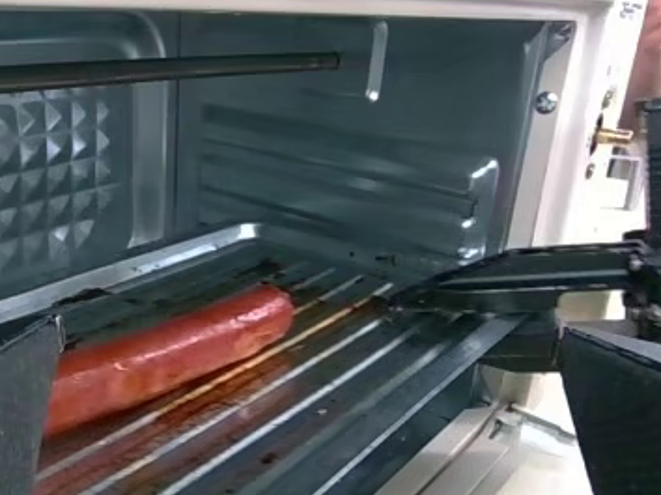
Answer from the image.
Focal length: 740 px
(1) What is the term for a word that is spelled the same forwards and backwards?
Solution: A palindrome
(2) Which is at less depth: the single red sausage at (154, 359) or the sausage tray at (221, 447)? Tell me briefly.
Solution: The sausage tray, I think.
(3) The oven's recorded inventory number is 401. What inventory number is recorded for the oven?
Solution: The recorded inventory number of the oven is 401.
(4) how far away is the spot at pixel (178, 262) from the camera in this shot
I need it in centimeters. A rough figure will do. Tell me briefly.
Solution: Its depth is about 36 centimeters.
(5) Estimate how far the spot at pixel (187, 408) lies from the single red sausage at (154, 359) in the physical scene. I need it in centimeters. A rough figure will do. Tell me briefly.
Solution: It's about 2 centimeters.
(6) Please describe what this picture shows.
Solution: The picture shows a red sausage lying on a ridged, stained tray inside a small metal oven, with dark gripper parts visible at the edges of the view.
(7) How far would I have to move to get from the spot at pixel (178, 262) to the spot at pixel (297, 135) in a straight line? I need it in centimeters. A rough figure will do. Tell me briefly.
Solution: Around 9 centimeters.
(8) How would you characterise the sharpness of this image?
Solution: Somewhat soft and grainy
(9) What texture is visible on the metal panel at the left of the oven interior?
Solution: The panel has a grid of raised, pyramid-like facets.
